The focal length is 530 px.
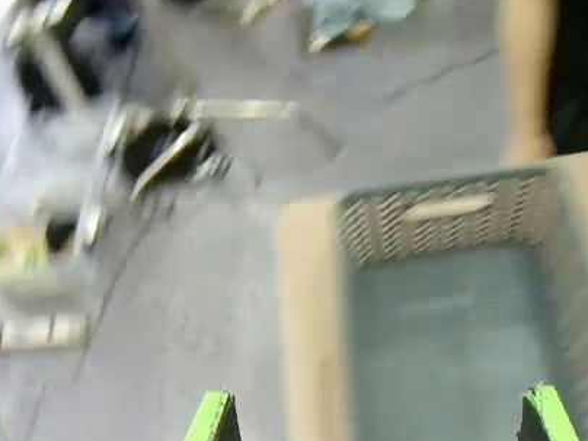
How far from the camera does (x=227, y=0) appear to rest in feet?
8.276

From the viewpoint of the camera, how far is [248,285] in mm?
1592

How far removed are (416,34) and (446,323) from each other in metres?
1.876

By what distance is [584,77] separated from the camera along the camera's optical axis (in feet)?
2.317

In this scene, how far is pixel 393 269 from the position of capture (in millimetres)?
561

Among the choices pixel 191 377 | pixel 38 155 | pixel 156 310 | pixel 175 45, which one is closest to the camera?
pixel 191 377

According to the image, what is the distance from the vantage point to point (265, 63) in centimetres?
218.7

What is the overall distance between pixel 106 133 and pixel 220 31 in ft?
2.686

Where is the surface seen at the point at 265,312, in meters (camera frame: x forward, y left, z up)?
(1.527, 0.085, -0.266)

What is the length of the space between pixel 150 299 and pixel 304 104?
0.922 m

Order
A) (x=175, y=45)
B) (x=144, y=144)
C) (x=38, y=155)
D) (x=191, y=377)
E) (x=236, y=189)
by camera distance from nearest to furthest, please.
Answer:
(x=191, y=377) → (x=236, y=189) → (x=144, y=144) → (x=38, y=155) → (x=175, y=45)

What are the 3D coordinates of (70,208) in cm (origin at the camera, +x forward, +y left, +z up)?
(187.1, 84.3, 4.5)

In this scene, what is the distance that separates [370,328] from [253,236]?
117.9cm

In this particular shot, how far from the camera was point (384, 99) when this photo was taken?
1920 mm

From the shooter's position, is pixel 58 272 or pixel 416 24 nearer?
pixel 58 272

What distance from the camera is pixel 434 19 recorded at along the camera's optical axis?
215.4 cm

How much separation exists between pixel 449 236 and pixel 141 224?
146.6 centimetres

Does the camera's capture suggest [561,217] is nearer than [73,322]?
Yes

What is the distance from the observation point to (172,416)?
139.8cm

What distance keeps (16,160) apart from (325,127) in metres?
1.302

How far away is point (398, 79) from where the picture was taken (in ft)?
6.473

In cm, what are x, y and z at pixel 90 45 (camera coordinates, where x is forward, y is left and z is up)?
(220.5, 93.9, 78.6)

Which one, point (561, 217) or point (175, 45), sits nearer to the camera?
point (561, 217)
